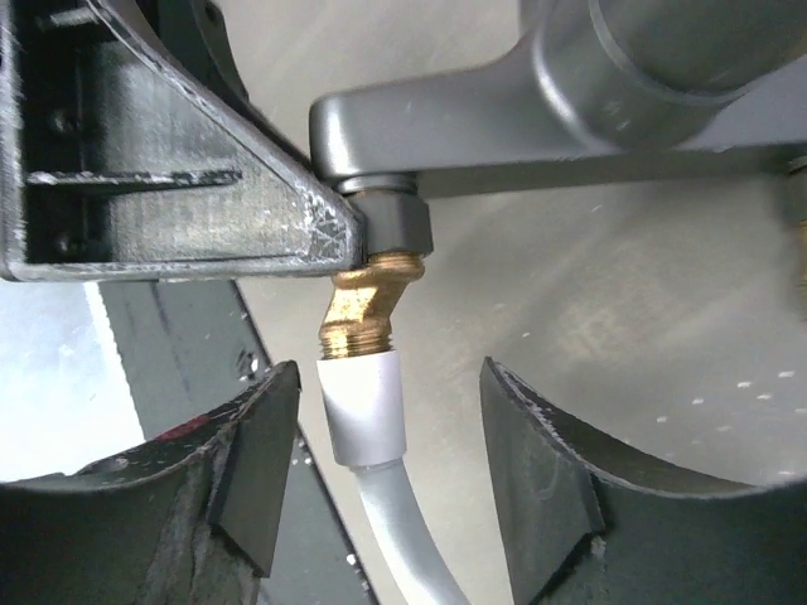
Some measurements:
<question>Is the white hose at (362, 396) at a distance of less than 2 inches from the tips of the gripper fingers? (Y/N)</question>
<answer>Y.</answer>
